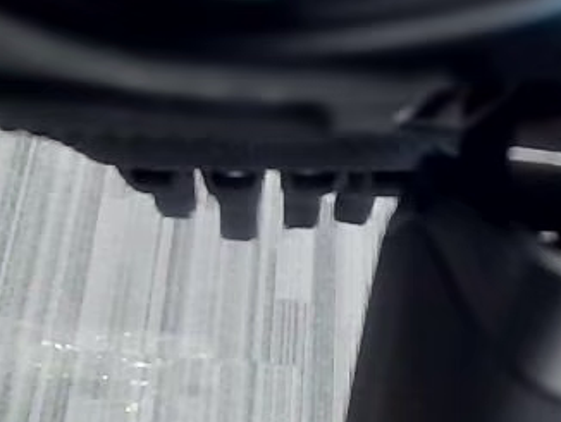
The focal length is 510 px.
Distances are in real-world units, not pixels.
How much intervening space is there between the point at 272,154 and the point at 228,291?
0.555 meters

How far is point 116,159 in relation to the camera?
7.9cm

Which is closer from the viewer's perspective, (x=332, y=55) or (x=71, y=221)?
(x=332, y=55)

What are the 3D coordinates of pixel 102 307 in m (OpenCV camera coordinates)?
(-0.200, 0.110, 0.567)

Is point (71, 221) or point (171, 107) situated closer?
point (171, 107)

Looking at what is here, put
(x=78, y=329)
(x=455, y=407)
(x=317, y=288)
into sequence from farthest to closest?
1. (x=317, y=288)
2. (x=78, y=329)
3. (x=455, y=407)

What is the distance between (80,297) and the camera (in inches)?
22.24

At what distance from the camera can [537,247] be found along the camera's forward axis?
43mm

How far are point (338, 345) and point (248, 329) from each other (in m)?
0.116

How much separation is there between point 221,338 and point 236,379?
0.051 m

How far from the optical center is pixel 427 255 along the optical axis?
0.163ft

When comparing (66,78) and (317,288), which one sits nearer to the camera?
(66,78)

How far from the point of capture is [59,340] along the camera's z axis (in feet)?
1.789

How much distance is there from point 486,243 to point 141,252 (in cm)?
58.3

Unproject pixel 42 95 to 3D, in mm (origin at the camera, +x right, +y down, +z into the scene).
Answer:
(-24, -11, 53)

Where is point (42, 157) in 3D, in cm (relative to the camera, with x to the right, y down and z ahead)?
(-27.9, -6.0, 60.7)

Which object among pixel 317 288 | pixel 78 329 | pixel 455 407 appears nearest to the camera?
pixel 455 407

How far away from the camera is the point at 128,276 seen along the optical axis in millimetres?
585

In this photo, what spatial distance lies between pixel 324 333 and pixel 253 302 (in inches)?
3.82

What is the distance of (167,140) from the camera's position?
0.212 ft

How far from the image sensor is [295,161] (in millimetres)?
70

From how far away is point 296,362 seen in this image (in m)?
0.604

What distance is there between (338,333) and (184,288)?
0.198 meters
